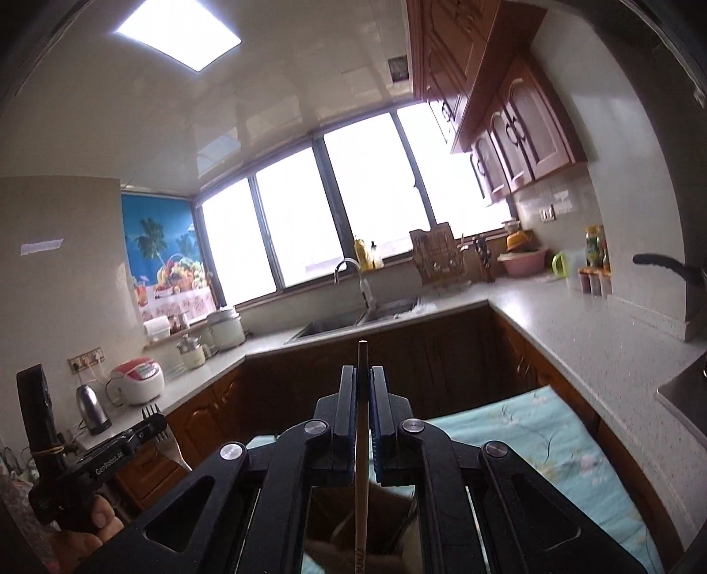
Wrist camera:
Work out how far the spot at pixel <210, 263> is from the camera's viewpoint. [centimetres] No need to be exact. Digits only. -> 235
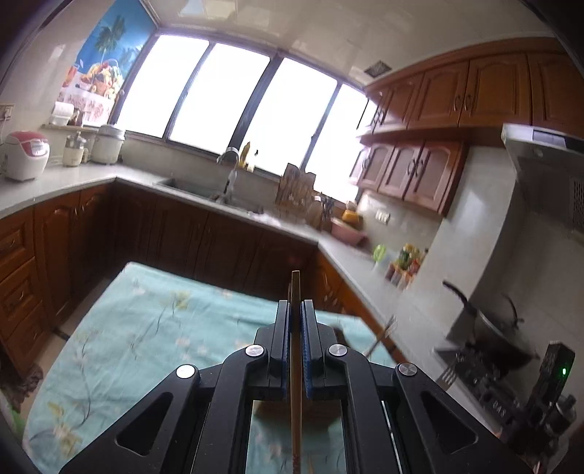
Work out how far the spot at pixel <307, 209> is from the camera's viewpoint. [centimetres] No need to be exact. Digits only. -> 203
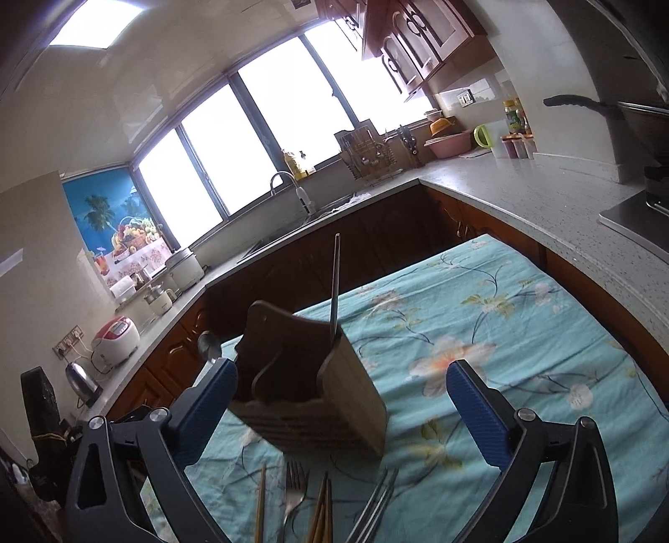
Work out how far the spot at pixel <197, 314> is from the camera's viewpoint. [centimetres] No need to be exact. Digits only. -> 147
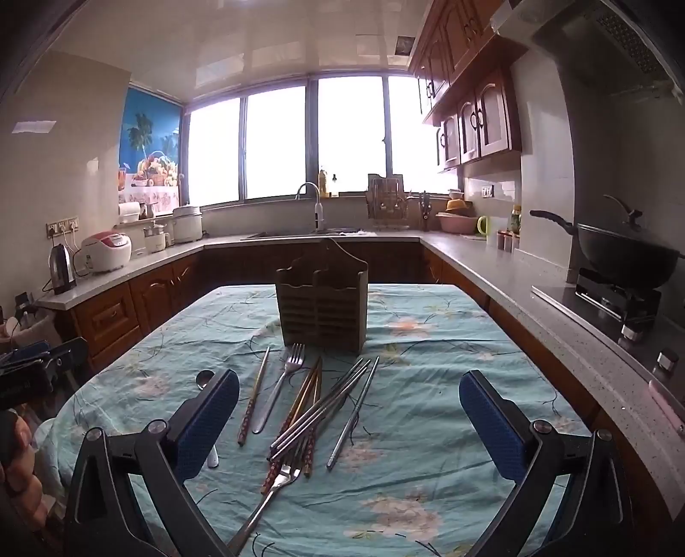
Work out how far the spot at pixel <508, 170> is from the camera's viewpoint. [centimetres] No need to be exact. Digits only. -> 119
